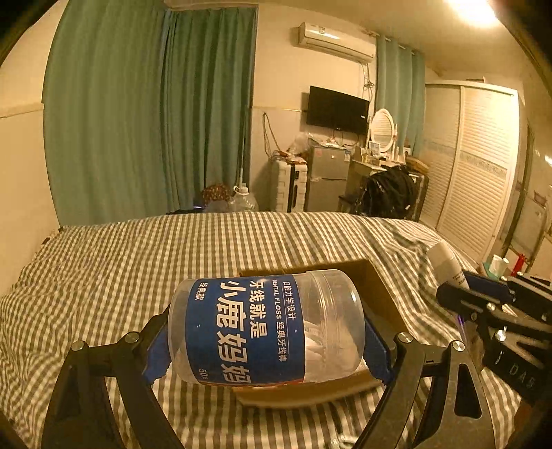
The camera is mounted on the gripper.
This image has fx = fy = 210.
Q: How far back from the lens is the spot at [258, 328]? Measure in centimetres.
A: 7.9 centimetres
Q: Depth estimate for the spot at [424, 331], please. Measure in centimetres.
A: 29.0 centimetres
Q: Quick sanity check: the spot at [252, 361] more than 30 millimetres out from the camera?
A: Yes
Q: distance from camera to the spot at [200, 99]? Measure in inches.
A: 69.2 inches
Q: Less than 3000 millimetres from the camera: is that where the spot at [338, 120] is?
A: Yes
